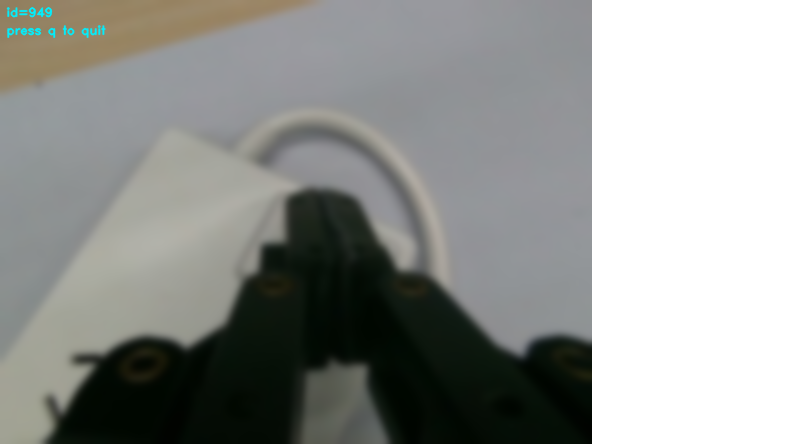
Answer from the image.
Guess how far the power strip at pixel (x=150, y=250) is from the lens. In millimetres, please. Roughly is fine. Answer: 113 mm
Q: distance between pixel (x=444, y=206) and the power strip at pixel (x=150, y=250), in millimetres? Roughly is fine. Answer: 100 mm
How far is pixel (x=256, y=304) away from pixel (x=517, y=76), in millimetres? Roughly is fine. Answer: 153 mm
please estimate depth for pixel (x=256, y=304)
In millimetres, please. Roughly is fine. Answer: 69 mm
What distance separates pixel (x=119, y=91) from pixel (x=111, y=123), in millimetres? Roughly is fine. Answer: 15 mm
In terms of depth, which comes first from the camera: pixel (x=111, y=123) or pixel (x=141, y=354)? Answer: pixel (x=141, y=354)
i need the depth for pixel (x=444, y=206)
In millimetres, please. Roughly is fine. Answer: 144 mm
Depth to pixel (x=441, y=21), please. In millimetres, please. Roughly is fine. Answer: 172 mm
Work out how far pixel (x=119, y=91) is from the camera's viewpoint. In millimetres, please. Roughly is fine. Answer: 160 mm
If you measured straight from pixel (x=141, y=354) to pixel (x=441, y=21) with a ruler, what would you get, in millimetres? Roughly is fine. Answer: 177 mm
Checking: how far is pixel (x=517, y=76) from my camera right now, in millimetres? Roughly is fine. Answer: 163 mm
